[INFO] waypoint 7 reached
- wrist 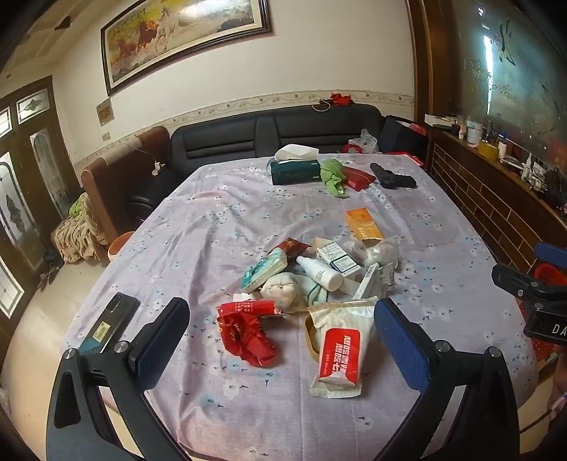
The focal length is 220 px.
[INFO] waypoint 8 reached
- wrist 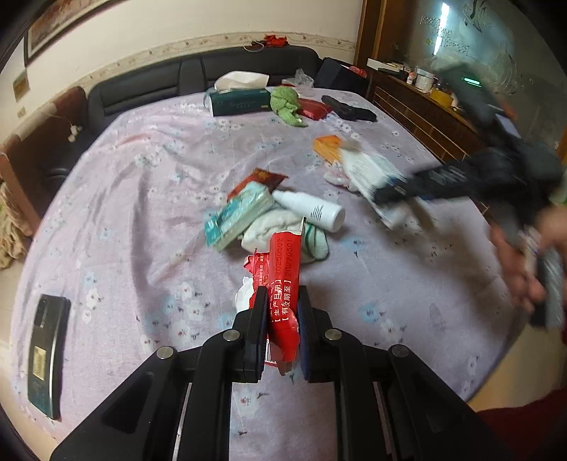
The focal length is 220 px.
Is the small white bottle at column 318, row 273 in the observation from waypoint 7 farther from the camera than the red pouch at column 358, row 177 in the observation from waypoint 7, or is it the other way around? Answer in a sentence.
The more distant is the red pouch.
